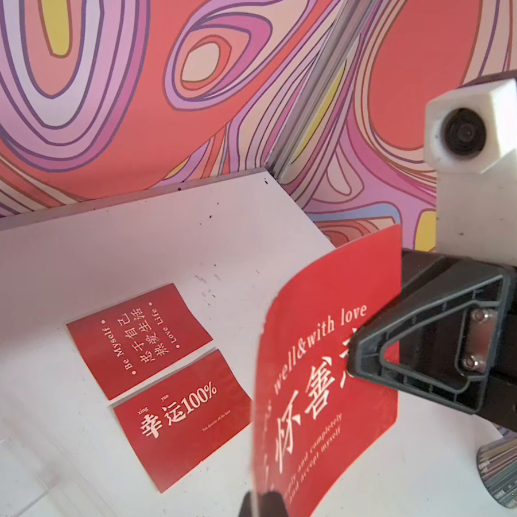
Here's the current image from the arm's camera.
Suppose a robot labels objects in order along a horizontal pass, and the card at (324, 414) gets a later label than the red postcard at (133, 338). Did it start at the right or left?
Left.
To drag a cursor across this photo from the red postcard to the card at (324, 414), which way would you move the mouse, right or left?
Right.
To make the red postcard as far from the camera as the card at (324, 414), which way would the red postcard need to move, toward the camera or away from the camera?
Toward the camera.
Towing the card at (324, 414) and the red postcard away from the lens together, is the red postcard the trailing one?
No.
